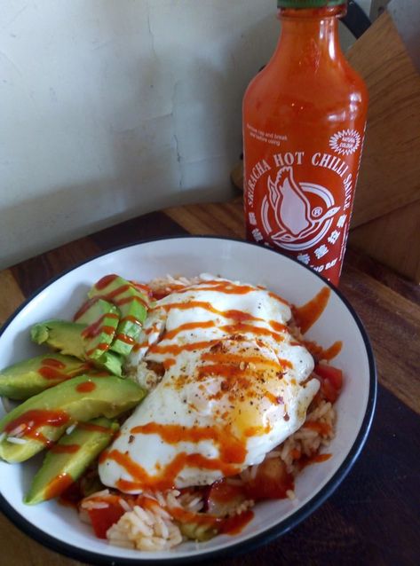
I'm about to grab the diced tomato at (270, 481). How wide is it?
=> About 2.1cm across.
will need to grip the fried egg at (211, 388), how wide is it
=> roughly 11.5cm
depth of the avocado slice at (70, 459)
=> Somewhere near 32.3cm.
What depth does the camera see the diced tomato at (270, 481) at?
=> Around 32.0cm.
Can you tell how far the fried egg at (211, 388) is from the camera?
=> Roughly 33.6cm from the viewpoint.
